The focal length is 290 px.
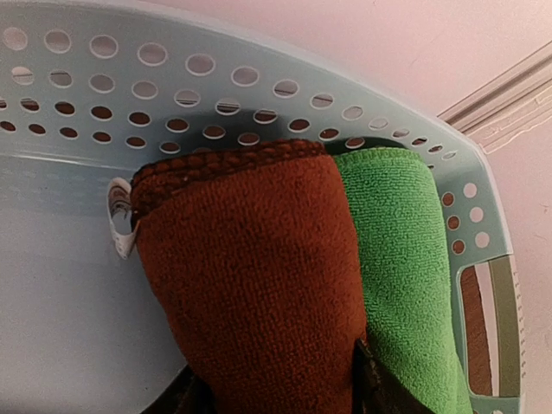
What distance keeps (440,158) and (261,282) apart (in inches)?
4.96

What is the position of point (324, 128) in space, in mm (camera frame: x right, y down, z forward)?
(19, -31, 114)

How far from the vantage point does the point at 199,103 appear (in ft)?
0.309

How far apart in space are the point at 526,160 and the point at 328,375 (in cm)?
32.6

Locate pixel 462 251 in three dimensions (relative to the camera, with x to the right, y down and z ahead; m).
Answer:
(0.107, 0.026, 0.144)

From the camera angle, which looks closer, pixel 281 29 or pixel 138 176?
pixel 138 176

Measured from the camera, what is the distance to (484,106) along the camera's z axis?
0.849 feet

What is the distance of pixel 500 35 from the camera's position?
16.9cm

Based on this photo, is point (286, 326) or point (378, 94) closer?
point (286, 326)

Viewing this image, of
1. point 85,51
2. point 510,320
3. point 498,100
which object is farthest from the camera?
point 498,100

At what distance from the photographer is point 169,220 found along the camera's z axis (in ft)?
0.232

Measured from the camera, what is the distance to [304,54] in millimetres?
82

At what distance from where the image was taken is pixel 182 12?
0.064m

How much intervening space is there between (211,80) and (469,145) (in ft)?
0.437

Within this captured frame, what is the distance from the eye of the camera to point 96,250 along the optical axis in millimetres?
108

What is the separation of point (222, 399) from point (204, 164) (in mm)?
66

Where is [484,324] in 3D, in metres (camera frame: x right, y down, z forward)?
(0.218, 0.123, 0.236)

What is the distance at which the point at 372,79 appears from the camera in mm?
222

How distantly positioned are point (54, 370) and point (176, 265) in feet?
0.280

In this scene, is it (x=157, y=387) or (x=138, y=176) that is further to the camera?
(x=157, y=387)

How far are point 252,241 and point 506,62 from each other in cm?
31.2

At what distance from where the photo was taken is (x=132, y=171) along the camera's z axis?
0.125 meters

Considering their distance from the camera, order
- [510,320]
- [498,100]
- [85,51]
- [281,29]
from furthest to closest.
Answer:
[498,100], [281,29], [510,320], [85,51]
